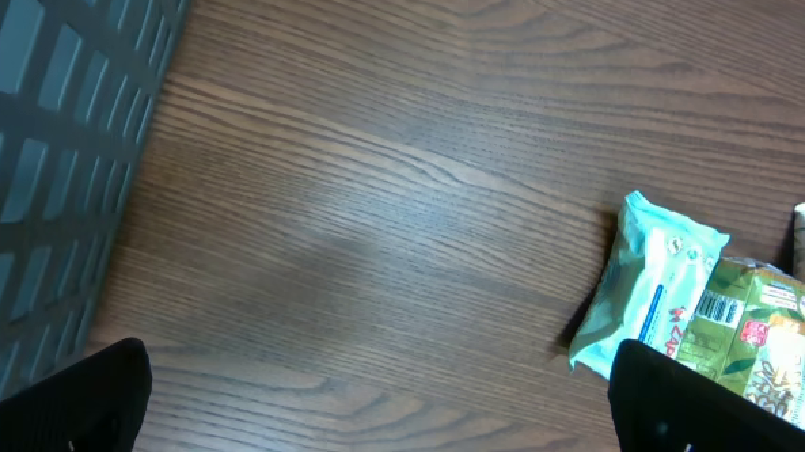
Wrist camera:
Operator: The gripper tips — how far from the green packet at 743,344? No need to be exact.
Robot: around 32 centimeters
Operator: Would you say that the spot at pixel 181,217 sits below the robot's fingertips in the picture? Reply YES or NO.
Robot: NO
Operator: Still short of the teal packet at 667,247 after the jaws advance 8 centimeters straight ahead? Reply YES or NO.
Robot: YES
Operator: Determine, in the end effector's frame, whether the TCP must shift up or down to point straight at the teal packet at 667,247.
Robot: down
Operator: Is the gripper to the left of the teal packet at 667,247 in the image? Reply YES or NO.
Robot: YES
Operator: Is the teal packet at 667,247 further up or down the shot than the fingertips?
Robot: up
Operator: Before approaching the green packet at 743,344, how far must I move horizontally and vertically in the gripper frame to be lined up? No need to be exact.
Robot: right by 25 centimeters, down by 14 centimeters
